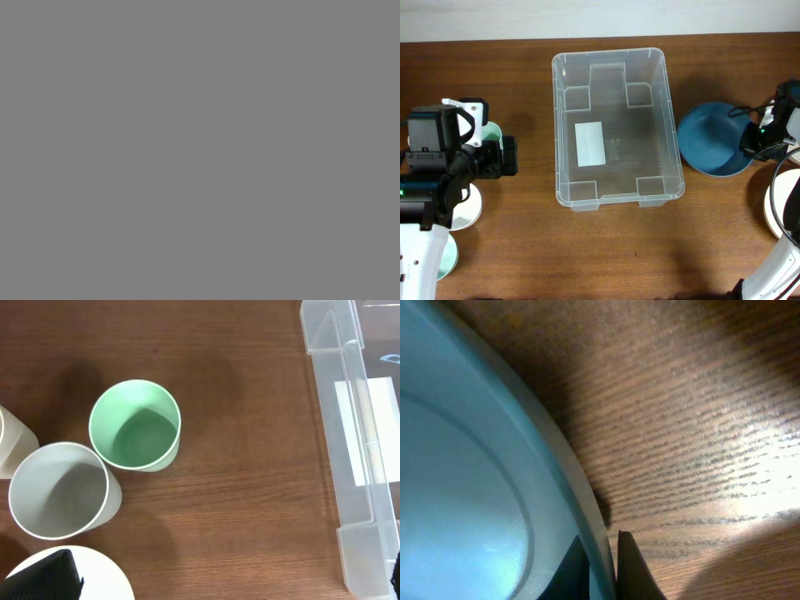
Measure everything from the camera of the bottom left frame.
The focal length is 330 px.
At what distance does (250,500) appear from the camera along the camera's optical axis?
1.149 feet

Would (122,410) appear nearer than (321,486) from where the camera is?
Yes

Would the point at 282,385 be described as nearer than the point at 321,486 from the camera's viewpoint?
No

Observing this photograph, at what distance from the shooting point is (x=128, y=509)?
13.95 inches

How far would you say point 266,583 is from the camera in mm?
330

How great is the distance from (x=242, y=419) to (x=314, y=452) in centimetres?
9.0

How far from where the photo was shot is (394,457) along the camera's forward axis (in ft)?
1.149

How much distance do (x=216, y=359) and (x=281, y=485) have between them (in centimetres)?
16.5

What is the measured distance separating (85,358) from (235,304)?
0.190 metres

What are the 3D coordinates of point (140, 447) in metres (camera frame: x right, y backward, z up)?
(-0.063, -0.366, 0.002)

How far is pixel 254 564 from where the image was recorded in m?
0.335

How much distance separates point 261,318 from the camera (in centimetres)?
40.1

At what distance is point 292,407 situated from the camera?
372 millimetres

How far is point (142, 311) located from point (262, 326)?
0.480 ft

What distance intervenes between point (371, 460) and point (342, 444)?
0.089m

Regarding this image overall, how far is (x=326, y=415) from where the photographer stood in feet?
1.143

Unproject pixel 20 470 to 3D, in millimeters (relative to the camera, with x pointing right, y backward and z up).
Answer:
(-141, -281, -16)

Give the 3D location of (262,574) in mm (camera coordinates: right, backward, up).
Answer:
(64, -333, -127)

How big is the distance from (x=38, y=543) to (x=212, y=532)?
0.173 metres

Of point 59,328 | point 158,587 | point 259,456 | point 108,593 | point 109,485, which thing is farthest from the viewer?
point 59,328

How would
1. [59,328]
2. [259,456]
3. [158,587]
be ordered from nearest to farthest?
[158,587]
[259,456]
[59,328]

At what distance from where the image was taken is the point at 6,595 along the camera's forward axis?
7.3 cm

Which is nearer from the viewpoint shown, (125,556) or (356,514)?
(356,514)
